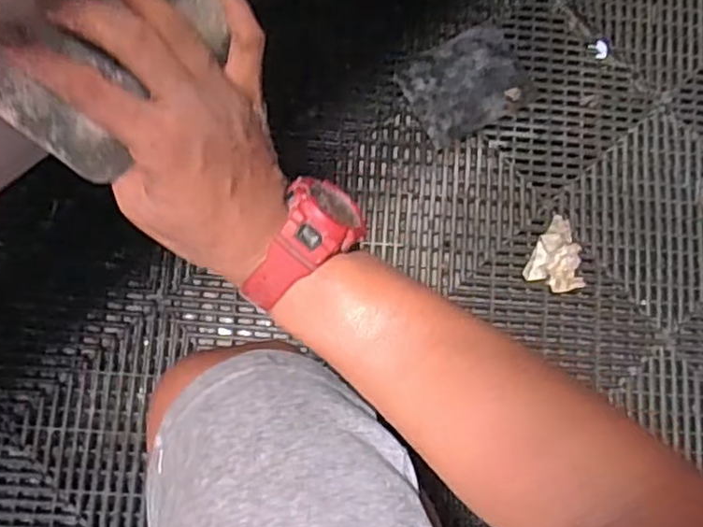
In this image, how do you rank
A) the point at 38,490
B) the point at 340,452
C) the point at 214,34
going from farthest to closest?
the point at 38,490 → the point at 340,452 → the point at 214,34

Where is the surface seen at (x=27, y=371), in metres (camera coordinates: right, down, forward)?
(-0.347, 0.116, 0.702)

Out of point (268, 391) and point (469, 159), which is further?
point (469, 159)

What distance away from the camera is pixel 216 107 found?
1.116 ft

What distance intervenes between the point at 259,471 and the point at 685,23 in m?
0.773

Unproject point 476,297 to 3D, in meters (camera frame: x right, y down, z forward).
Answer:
(0.141, 0.039, 0.757)

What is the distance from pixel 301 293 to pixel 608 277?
51.4 cm

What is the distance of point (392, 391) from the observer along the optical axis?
1.161 feet

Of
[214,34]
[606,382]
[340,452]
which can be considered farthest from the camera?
[606,382]

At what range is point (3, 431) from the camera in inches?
27.04

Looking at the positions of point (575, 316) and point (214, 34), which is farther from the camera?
point (575, 316)

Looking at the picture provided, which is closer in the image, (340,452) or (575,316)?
(340,452)

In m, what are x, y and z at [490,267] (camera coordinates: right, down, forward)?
(0.158, 0.005, 0.761)

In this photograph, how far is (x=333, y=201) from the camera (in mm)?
398

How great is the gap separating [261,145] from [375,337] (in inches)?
4.86

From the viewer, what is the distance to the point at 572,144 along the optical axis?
0.791 metres

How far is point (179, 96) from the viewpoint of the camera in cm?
32.7

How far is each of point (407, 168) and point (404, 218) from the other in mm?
59

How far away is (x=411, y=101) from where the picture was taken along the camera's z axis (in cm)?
78.3

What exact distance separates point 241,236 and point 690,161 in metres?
0.660

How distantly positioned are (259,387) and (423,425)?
122mm

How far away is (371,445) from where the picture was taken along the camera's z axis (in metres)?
0.440

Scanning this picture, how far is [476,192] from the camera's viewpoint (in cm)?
77.4
